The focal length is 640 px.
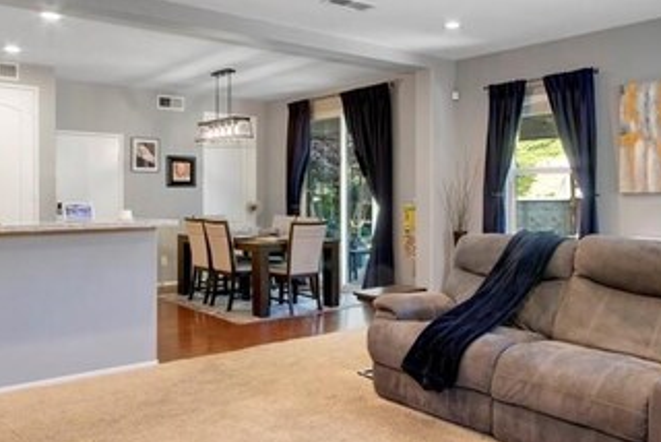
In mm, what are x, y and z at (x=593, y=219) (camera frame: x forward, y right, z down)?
(5528, 2335, -15)

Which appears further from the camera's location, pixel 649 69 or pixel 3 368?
pixel 649 69

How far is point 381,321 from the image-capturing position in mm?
3893

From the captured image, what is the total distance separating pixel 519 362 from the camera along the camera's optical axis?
3105mm

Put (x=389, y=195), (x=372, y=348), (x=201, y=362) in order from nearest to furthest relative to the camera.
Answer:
(x=372, y=348), (x=201, y=362), (x=389, y=195)

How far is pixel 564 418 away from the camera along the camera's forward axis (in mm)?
2849

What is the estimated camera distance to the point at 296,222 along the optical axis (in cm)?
690

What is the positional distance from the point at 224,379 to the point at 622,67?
13.6 feet

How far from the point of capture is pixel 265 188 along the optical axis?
9.86 m

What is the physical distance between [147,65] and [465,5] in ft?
12.6

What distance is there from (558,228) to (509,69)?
1.67 m

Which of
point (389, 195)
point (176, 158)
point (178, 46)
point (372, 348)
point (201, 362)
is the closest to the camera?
point (372, 348)

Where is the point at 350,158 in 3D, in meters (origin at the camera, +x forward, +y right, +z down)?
(8.54, 0.28, -0.86)

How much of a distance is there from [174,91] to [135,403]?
577 centimetres

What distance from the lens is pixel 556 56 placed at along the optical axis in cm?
587

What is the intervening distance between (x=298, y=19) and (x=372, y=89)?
8.49 ft

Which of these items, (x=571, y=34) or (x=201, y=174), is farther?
(x=201, y=174)

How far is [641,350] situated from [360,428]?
1.51 meters

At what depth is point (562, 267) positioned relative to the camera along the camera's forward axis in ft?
12.5

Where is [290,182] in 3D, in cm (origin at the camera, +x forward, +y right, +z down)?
(914, -56, -56)

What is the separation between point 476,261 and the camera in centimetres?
420

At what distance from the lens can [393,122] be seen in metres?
7.54

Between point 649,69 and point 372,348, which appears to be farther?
point 649,69
